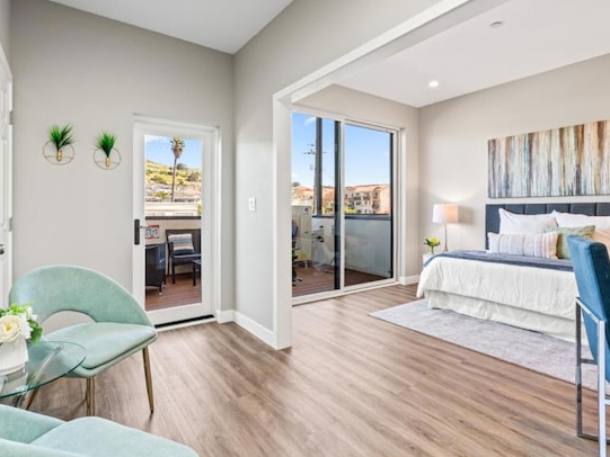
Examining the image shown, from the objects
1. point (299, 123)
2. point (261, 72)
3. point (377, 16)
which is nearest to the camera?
point (377, 16)

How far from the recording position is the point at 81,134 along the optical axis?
284cm

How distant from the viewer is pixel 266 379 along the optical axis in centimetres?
234

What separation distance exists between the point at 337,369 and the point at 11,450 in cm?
219

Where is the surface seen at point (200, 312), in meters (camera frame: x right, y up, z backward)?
(-1.12, -0.90, -3.60)

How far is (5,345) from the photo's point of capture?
4.02 feet

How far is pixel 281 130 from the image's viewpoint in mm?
2951

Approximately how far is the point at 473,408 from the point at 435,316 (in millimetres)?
1727

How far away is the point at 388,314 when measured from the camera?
382 cm

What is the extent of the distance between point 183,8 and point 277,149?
4.54ft

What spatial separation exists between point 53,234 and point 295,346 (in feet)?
7.28

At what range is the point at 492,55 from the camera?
385cm

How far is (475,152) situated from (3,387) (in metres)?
5.54

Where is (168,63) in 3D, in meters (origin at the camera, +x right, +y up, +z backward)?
(-1.32, 1.59, -3.27)

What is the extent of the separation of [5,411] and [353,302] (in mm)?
3764

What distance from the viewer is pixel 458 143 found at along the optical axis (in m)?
5.27

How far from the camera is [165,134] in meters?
3.36

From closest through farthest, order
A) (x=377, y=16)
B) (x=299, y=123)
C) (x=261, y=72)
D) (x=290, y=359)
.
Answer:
1. (x=377, y=16)
2. (x=290, y=359)
3. (x=261, y=72)
4. (x=299, y=123)

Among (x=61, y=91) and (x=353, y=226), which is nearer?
(x=61, y=91)

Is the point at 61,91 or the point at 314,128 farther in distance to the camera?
the point at 314,128

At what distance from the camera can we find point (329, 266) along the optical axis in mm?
4750

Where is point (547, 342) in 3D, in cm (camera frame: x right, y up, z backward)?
(207, -98, -297)

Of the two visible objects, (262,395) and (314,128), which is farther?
(314,128)
